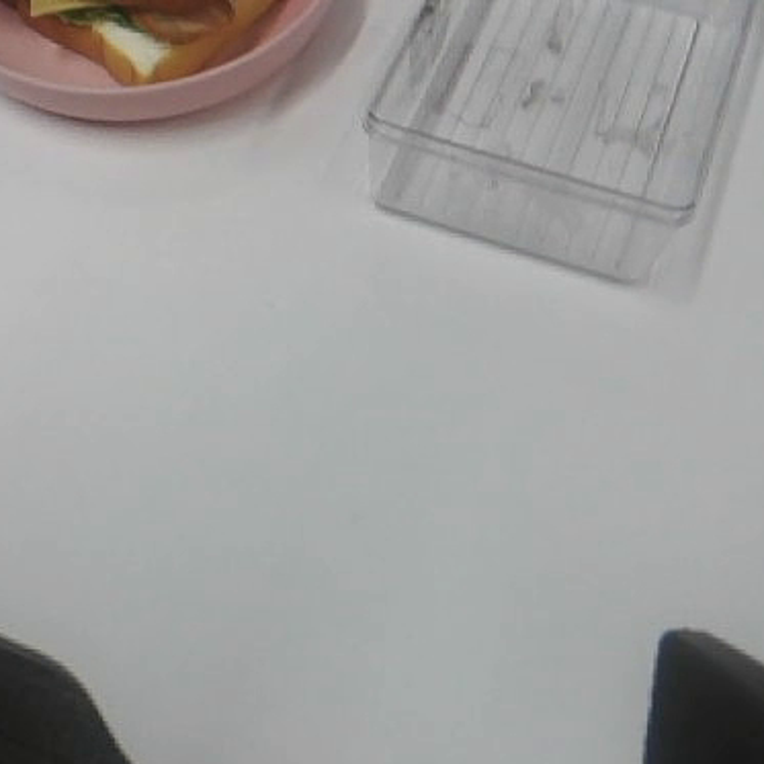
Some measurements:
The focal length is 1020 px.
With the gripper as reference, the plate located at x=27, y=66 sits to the left.
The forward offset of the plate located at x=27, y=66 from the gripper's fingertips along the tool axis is 41.7 centimetres.
